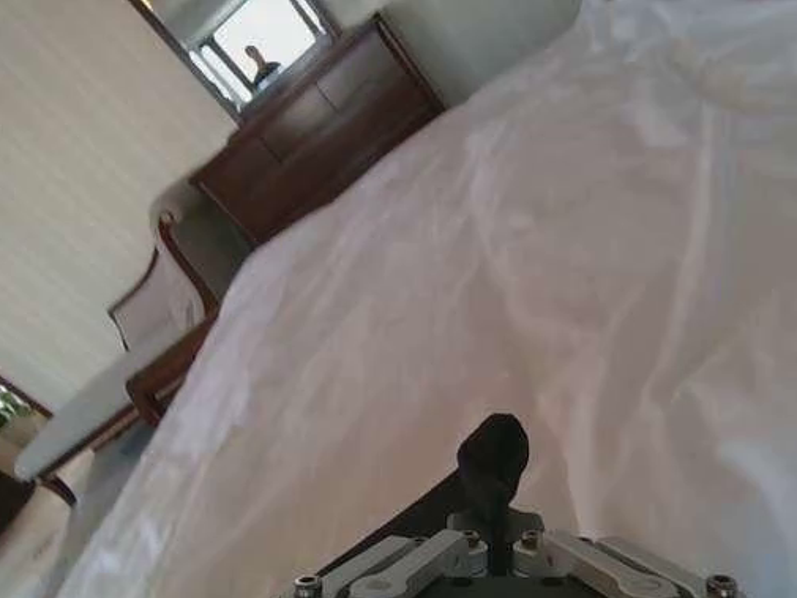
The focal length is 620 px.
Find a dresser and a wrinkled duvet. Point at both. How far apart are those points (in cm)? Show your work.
Dresser: pixel (333, 117), depth ≈ 273.5 cm
Wrinkled duvet: pixel (681, 246), depth ≈ 45.0 cm
Offset across the image ≈ 130.0 cm
Depth offset = 273.5 - 45.0 = 228.5 cm
Distance = sqrt(offset across the image^2 + depth offset^2) = sqrt(130.0^2 + 228.5^2) = 262.9 cm
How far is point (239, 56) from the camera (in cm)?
296.0
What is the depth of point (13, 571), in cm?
335.0
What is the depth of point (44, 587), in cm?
284.4
